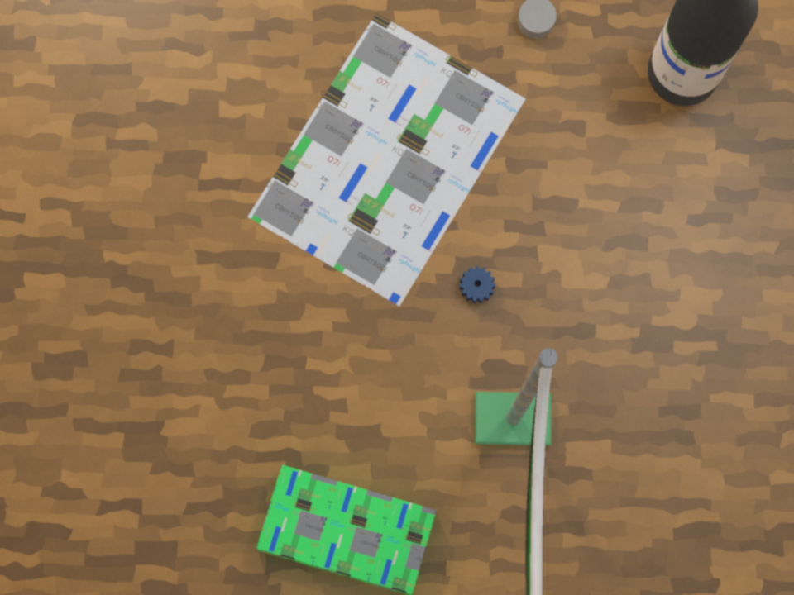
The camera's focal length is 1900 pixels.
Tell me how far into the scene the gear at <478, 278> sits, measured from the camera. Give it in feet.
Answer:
About 7ft.
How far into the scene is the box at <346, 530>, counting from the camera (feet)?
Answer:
About 7ft.
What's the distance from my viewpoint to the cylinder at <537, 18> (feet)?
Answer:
About 7ft.
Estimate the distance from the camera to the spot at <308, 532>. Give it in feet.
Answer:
About 7ft.
